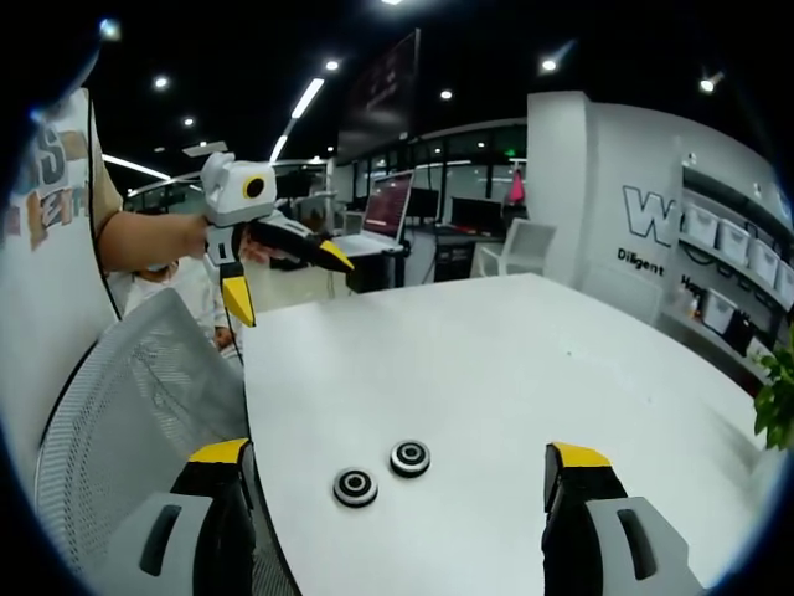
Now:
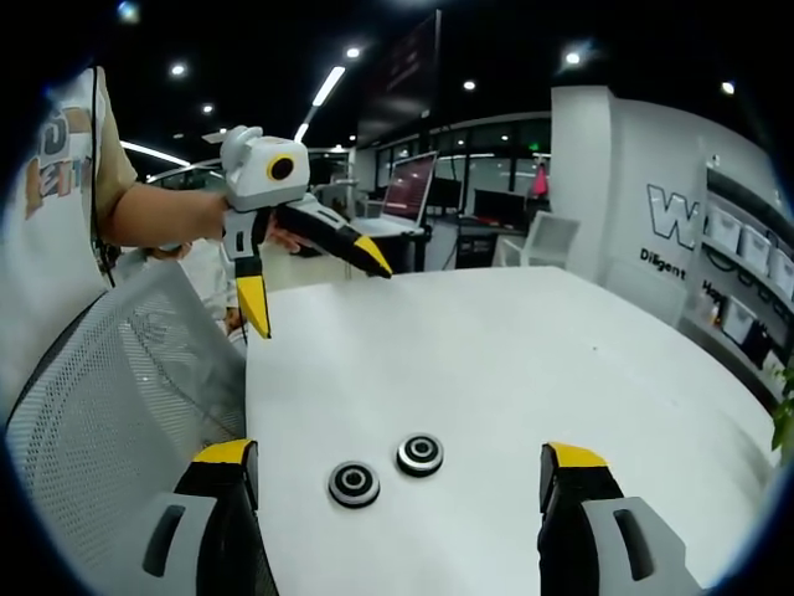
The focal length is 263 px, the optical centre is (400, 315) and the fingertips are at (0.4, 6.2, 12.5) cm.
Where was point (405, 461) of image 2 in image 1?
[397, 464]
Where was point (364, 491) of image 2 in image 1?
[365, 492]
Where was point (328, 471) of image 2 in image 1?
[331, 476]
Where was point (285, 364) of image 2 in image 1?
[278, 381]
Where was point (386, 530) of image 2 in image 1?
[385, 529]
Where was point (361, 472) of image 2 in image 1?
[361, 476]
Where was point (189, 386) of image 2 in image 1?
[185, 404]
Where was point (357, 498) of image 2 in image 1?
[359, 498]
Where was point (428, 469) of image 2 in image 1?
[418, 471]
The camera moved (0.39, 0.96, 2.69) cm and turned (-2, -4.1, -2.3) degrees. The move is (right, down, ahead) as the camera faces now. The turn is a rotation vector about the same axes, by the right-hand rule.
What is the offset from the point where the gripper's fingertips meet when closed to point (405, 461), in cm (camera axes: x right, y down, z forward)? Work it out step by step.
Same point in image 1: (397, 464)
Lens distortion: too large to triangulate
Estimated depth: about 20.5 cm
Right of the camera: about 0.4 cm
Down from the camera: about 12.8 cm
Offset = (right, down, depth) - fingertips = (0.4, 12.8, 20.5) - (0.4, 6.2, 12.5) = (0.0, 6.6, 8.0) cm
Between the fingers? no
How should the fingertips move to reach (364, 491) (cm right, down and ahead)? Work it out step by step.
Same point in image 1: (365, 492)
Lens distortion: too large to triangulate
Estimated depth: about 17.5 cm
Right of the camera: about -2.8 cm
Down from the camera: about 14.1 cm
Offset = (right, down, depth) - fingertips = (-2.8, 14.1, 17.5) - (0.4, 6.2, 12.5) = (-3.2, 7.9, 5.0) cm
Between the fingers? no
